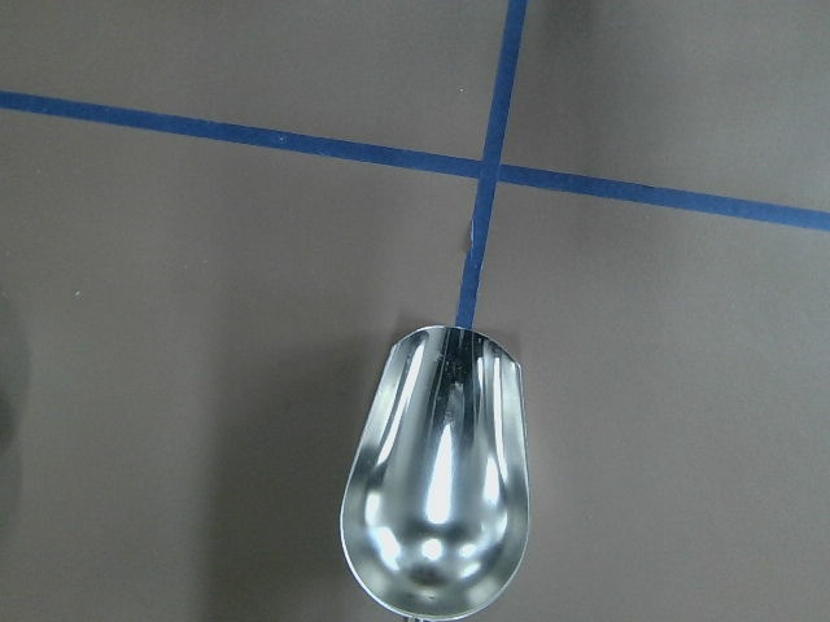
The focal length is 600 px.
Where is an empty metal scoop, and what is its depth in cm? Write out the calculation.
Position in the image: (436, 518)
Edge pixels: (357, 448), (528, 499)
Span in the image = √((528 − 357)² + (499 − 448)²) = 178 px
Physical span ≈ 9.4 cm
Distance from the camera = focal length × physical span / span in the image = 600 × 9.4 / 178 = 31.7 cm
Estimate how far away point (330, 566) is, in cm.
34.7
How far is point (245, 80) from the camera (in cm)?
33.5
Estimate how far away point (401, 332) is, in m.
0.338
